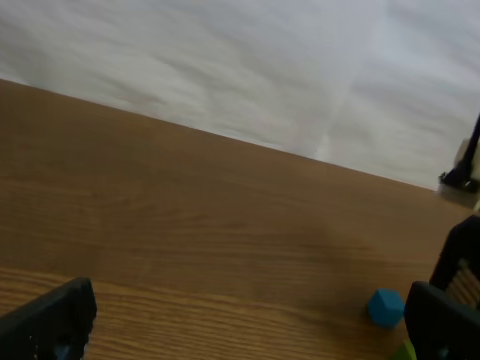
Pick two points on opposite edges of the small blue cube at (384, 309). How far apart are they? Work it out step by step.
Physical size: about 4.0 cm
Edge pixels: (376, 323), (396, 292)
Size in pixels = sqrt((396 - 376)^2 + (323 - 292)^2) = 37 px
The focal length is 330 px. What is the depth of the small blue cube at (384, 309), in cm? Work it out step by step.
Depth = focal length * physical size / size in pixels = 330 * 4.0 / 37 = 35.7 cm
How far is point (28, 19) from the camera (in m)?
0.505
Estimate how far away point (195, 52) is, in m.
0.552
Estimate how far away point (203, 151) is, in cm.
55.4
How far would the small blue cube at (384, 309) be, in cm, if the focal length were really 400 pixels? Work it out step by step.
Depth = focal length * physical size / size in pixels = 400 * 4.0 / 37 = 43.2 cm
